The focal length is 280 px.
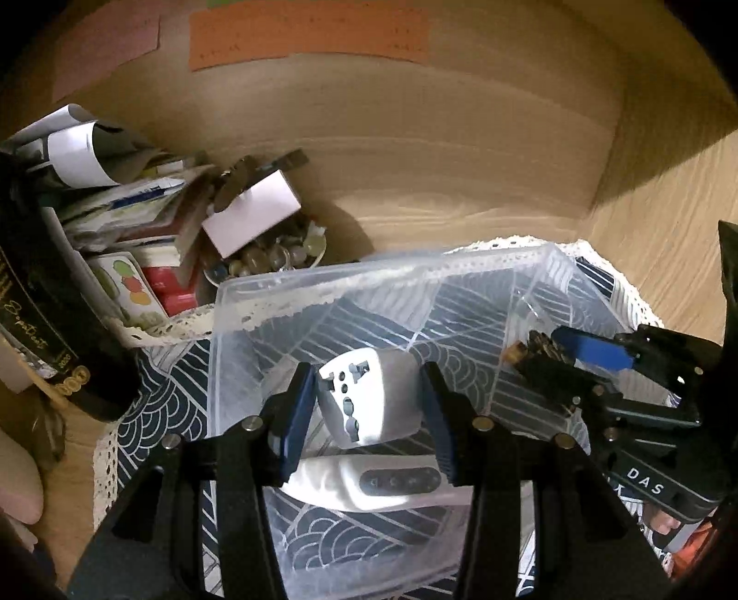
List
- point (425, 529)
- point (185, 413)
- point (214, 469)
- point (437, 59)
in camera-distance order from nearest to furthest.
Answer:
point (214, 469) < point (425, 529) < point (185, 413) < point (437, 59)

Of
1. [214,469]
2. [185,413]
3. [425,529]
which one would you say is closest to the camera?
[214,469]

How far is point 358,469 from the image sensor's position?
128 millimetres

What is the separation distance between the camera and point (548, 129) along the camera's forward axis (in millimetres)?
240

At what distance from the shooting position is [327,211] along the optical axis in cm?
27.4

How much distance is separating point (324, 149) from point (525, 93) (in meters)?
0.224

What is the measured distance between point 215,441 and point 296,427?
0.027 metres

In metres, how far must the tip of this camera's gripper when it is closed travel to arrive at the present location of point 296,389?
0.044

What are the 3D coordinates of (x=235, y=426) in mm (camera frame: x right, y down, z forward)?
(-40, 39, 72)

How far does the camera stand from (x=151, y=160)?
0.161 m

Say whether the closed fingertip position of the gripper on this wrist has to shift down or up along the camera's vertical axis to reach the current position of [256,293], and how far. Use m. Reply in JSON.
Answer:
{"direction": "up", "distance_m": 0.038}

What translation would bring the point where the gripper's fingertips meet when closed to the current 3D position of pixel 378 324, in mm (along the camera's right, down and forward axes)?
(8, -14, 95)

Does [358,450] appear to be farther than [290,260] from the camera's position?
No

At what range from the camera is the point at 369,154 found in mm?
242

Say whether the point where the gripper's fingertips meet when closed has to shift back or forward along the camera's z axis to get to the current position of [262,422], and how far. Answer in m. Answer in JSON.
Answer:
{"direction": "back", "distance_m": 0.054}

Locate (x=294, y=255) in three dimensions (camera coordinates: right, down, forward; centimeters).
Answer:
(-5.6, -3.3, 21.0)

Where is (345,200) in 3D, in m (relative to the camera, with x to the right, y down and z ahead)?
(-0.023, -0.098, 0.271)

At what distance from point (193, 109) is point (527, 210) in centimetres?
39.6

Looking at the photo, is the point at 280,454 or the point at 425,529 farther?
the point at 425,529

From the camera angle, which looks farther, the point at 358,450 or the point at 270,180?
the point at 270,180

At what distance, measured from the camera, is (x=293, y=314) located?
0.207 m

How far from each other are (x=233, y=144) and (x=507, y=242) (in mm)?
298

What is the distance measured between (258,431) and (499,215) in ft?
1.146

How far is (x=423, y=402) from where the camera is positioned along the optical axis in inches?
4.10

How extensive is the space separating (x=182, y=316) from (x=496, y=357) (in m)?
0.247

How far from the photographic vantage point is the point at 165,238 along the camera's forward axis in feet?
0.478

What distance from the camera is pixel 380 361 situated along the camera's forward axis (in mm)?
95
